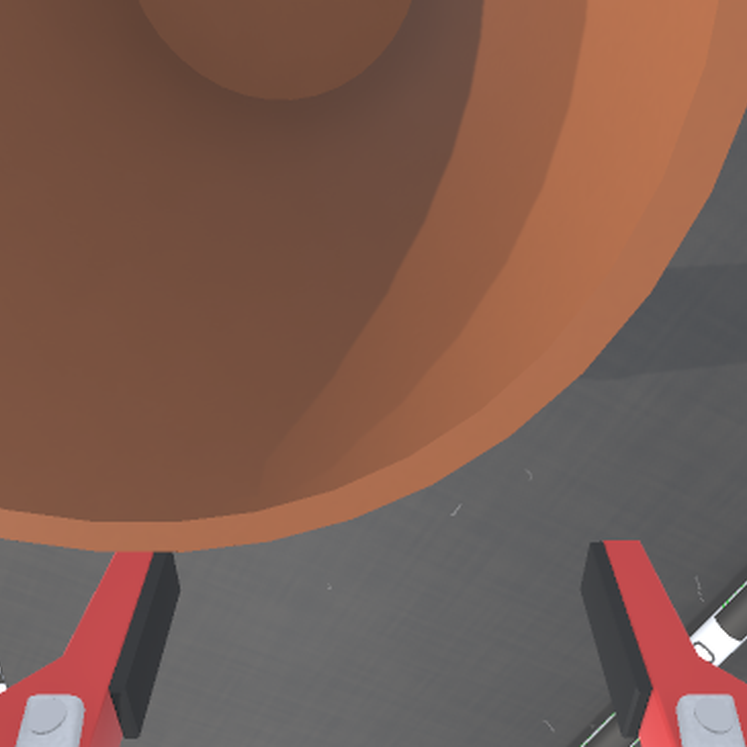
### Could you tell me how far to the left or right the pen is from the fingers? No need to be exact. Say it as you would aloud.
nine centimetres to the right

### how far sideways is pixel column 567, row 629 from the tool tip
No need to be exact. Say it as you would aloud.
five centimetres to the right

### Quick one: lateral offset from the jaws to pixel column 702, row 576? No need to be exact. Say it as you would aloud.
eight centimetres to the right

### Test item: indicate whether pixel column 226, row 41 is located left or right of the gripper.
left

